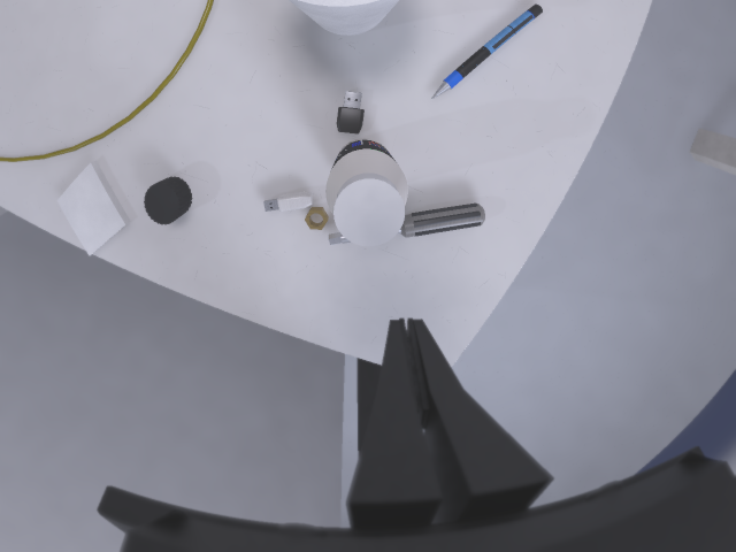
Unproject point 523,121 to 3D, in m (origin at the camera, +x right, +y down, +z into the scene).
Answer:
(0.124, -0.123, 0.230)

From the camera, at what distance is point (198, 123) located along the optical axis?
0.223 m

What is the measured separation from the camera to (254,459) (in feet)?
1.648

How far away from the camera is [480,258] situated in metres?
0.286

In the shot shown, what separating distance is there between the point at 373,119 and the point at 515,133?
11.4 centimetres

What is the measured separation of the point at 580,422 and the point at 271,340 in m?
2.310

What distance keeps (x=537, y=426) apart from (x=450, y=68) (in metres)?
2.317

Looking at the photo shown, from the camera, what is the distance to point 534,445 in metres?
2.033

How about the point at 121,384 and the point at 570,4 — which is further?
the point at 121,384

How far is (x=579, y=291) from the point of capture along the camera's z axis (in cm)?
141.1

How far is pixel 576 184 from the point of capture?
116.6cm

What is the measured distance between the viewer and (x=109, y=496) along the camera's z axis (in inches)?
1.37

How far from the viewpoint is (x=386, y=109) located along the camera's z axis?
227mm

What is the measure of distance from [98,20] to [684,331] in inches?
115.88

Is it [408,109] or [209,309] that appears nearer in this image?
[408,109]

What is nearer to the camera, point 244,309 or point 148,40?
point 148,40

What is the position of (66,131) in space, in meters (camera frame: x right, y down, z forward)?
(-0.286, -0.137, 0.208)
